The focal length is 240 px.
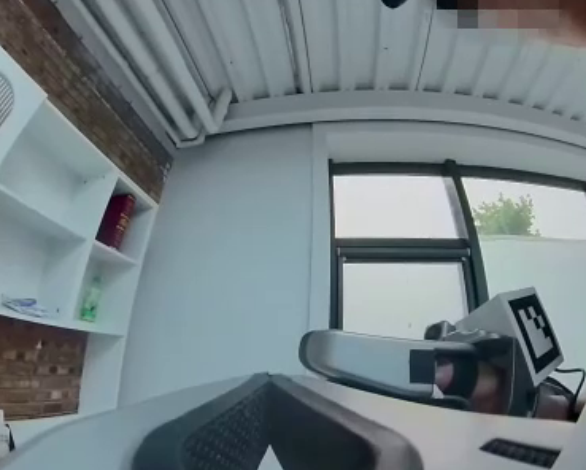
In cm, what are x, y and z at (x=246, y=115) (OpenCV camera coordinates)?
(-31.1, -85.5, 160.2)

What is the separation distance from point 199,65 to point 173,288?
4.875ft

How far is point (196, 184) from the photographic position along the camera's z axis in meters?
1.564

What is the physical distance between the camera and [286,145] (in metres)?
1.605

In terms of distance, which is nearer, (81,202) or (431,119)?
(81,202)

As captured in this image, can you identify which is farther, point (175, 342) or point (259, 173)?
point (259, 173)

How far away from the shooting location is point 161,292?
1244mm

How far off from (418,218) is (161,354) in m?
1.842

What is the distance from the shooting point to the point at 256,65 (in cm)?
144.7

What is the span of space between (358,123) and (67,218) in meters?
1.774

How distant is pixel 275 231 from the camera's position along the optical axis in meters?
1.323

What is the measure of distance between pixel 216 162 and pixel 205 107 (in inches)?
16.64

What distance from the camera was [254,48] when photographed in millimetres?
1330

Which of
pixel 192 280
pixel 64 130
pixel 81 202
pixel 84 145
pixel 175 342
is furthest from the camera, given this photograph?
pixel 192 280

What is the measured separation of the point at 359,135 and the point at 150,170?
1444 millimetres

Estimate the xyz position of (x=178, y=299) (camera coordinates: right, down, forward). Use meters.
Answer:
(-0.637, 0.356, 1.214)

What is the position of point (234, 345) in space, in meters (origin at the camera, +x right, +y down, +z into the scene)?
(-0.283, 0.542, 1.075)

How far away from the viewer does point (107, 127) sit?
41.86 inches

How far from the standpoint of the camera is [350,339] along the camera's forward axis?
0.117 m

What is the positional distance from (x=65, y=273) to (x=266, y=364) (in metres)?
0.932

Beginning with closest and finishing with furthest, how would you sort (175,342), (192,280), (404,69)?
(175,342) < (192,280) < (404,69)

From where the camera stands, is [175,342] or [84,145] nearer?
[84,145]

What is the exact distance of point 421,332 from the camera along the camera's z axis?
4.126ft
